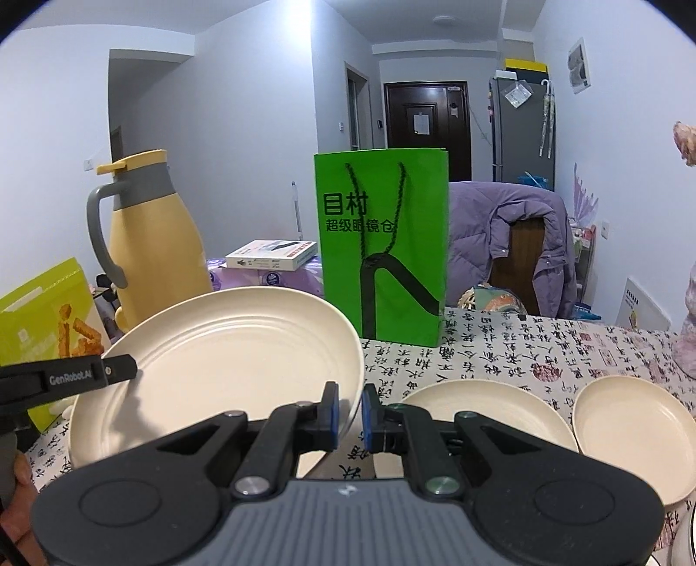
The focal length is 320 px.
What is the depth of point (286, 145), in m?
2.540
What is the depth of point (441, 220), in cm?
39.4
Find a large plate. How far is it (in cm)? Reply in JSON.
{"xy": [226, 361], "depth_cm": 21.1}
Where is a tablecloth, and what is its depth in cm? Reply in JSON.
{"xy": [522, 348], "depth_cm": 44.5}
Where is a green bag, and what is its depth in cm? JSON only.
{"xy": [382, 248], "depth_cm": 43.6}
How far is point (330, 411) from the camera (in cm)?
10.7
